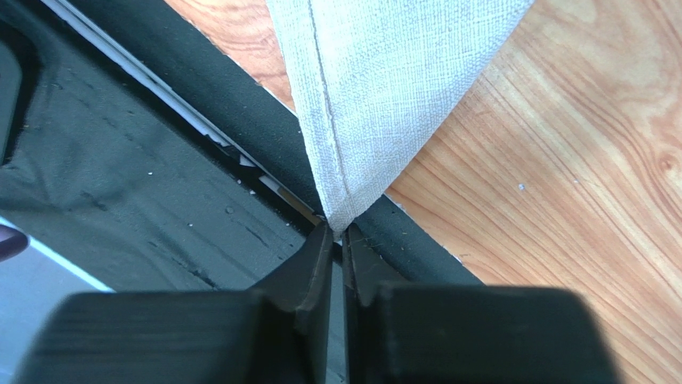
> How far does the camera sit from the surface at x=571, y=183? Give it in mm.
I'd estimate 117 mm.
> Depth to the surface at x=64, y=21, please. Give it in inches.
I'd estimate 5.1 in.
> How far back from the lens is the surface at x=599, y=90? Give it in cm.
Somewhere near 10.1 cm.
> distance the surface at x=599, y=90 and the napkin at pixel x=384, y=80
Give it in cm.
~6.3 cm
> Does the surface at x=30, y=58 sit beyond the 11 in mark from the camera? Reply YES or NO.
NO
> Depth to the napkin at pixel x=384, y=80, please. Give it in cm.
Somewhere near 11.1 cm.
